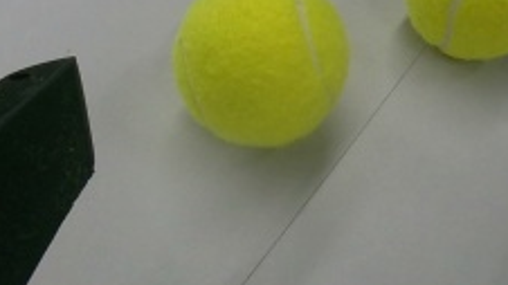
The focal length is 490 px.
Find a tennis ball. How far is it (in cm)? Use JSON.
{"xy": [259, 48], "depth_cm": 15.9}
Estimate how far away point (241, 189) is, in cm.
19.3
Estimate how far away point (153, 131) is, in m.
0.204
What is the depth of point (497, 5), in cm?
19.7
